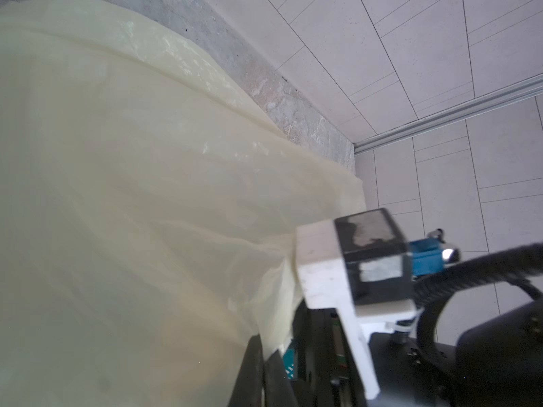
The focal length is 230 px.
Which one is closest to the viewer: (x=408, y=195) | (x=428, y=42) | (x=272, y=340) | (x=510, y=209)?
(x=272, y=340)

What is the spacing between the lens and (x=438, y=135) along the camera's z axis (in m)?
0.735

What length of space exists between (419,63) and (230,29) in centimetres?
44.1

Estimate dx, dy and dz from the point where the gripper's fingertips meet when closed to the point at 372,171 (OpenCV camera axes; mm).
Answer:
(366, -161, 748)

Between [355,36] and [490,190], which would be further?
[490,190]

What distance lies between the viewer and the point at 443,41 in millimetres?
507

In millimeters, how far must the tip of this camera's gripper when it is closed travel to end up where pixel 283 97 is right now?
520

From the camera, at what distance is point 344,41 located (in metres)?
0.495

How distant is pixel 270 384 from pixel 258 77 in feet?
1.642

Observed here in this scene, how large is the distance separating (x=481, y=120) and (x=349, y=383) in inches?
33.14

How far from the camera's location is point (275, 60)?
527mm

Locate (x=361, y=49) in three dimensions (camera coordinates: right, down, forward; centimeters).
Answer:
(19.5, -31.4, 51.4)

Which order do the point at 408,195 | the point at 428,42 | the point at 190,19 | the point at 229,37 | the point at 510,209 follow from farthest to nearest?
the point at 408,195, the point at 510,209, the point at 428,42, the point at 229,37, the point at 190,19

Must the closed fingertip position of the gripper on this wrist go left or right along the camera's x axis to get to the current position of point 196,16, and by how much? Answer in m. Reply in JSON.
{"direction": "left", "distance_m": 0.120}

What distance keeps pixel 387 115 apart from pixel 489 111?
0.853 ft

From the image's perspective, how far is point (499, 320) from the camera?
0.140 m

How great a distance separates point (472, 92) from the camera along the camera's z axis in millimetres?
643

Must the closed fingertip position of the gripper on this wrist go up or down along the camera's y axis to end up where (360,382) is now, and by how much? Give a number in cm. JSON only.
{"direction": "down", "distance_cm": 3.5}

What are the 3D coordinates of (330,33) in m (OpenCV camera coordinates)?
(0.118, -0.324, 0.477)

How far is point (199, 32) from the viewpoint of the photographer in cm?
37.4

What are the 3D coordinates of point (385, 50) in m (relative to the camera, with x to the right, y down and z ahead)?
(0.249, -0.314, 0.521)

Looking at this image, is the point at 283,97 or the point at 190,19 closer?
the point at 190,19

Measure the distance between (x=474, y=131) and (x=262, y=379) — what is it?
88.0 centimetres

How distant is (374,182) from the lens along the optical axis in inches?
32.64

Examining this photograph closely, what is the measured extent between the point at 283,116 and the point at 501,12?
44.0cm

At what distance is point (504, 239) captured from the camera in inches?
23.84

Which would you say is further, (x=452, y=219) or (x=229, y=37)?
(x=452, y=219)
